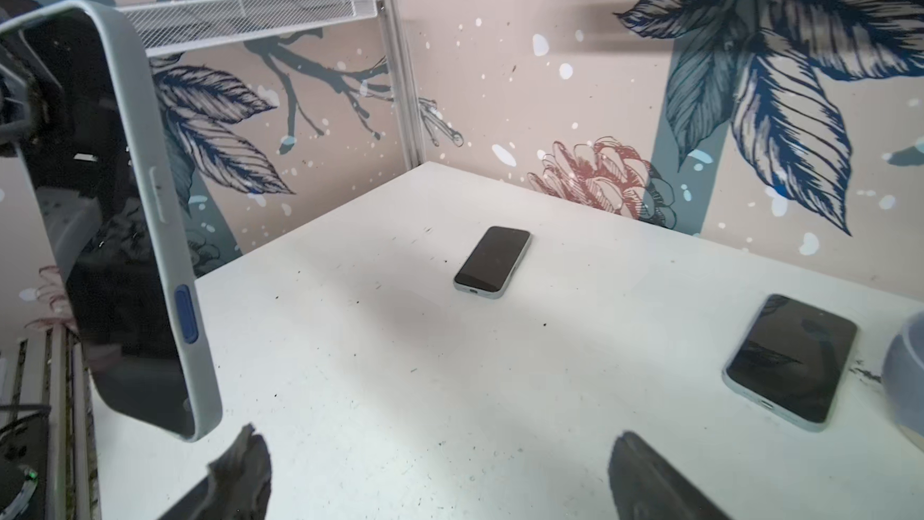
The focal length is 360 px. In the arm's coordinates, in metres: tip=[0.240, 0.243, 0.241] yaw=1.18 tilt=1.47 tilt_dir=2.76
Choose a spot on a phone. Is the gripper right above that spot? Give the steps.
Phone: pixel (784, 369)
Going straight down, the gripper lands: below the picture
Gap right in the picture ~ 0.304 m
Gap up in the picture ~ 0.167 m
Picture right, in the arm's axes = (cos(yaw), sin(yaw)) = (cos(1.18), sin(1.18)) = (0.381, 0.925)
Picture up, in the arm's axes = (-sin(yaw), cos(yaw)) = (-0.925, 0.381)
Move = gap right * picture right + gap up * picture up = 0.304 * (0.381, 0.925) + 0.167 * (-0.925, 0.381) = (-0.039, 0.345) m
Goal = tip + move = (0.240, 0.243) + (-0.039, 0.345) = (0.201, 0.588) m
Length of the move = sqrt((-0.039)**2 + 0.345**2) = 0.347 m
Lined up (within 0.02 m)? 0.347 >= 0.02, so no
